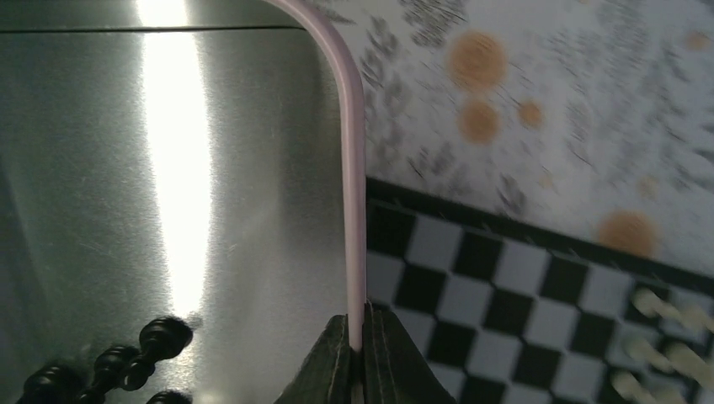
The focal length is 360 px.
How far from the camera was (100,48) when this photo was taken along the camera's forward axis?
0.358 feet

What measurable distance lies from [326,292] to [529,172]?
0.636ft

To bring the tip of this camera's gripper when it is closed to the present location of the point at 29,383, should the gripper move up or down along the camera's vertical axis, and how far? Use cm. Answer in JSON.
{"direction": "down", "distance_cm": 3.6}

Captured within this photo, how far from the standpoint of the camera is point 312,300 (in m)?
0.127

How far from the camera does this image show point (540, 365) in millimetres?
250

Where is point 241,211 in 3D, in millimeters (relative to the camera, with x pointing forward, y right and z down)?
(120, -39, 2)

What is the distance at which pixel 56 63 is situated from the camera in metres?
0.113

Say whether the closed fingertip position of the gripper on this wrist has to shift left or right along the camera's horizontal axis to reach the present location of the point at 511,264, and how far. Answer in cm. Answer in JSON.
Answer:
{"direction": "right", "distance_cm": 10.2}

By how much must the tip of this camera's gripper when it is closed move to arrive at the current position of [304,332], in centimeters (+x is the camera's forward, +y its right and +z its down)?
(3.5, -2.2, 1.2)

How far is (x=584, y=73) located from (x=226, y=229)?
0.264 meters

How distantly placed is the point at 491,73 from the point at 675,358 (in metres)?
0.237

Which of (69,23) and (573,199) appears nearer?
(69,23)

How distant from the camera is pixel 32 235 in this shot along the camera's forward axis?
0.127 m

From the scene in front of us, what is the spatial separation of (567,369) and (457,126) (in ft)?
0.613

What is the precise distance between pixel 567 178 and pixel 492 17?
0.411 ft

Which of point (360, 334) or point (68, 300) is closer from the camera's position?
point (360, 334)

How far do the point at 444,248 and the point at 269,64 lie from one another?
0.172 m

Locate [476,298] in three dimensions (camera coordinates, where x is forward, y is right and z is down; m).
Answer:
(0.244, 0.080, 0.063)

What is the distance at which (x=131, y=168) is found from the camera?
119 mm

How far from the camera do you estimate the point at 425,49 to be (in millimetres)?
247

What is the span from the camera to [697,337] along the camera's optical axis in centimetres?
25.4

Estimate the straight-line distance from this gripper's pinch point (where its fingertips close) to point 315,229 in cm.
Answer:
4.0

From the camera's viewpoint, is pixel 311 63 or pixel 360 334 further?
pixel 311 63

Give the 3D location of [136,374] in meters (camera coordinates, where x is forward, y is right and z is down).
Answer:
(0.131, -0.081, 0.062)

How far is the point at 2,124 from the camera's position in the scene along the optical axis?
11.9cm

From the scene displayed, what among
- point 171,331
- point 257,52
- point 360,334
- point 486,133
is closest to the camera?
point 360,334

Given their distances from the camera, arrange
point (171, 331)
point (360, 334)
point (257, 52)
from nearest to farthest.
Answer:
point (360, 334), point (257, 52), point (171, 331)
